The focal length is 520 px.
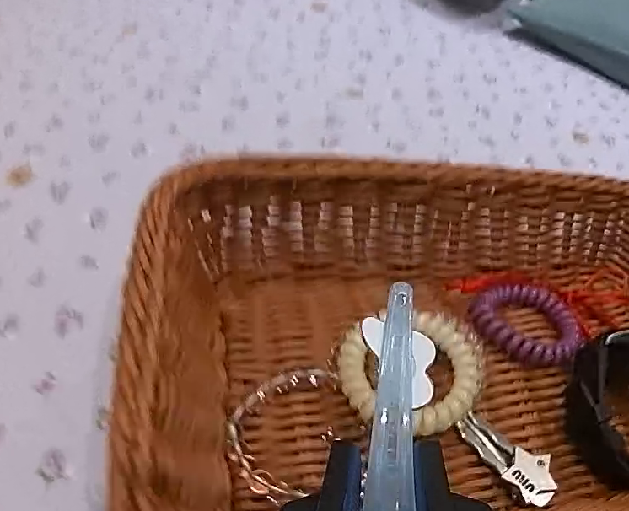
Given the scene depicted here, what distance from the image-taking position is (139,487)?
12.4 centimetres

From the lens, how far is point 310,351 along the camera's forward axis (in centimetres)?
22.2

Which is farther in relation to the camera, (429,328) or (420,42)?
(420,42)

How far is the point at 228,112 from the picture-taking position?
0.382m

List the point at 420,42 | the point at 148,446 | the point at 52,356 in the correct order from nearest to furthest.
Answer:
the point at 148,446 → the point at 52,356 → the point at 420,42

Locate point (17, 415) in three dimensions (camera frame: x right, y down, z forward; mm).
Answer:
(-129, 62, 189)

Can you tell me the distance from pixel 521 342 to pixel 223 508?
14.2 centimetres

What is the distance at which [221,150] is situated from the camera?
13.50 inches

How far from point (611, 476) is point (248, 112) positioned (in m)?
0.336

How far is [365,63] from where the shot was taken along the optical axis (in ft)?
1.693

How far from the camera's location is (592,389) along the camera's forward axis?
18.2cm

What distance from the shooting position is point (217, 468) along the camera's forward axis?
0.169 meters

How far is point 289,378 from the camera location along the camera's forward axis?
0.208 meters

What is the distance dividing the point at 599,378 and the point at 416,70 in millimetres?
412

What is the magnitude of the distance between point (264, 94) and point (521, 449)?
12.97 inches

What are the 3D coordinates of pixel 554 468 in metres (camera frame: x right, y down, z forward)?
(0.096, 0.085, 0.181)

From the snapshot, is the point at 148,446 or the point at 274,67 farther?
the point at 274,67

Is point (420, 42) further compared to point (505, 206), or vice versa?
point (420, 42)

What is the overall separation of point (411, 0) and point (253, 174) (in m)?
0.542

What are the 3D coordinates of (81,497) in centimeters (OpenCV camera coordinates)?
(-9.2, 8.7, 16.9)

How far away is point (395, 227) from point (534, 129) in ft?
0.942

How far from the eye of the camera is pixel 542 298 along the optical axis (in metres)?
0.241

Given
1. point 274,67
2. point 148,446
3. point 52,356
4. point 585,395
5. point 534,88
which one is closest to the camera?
point 148,446
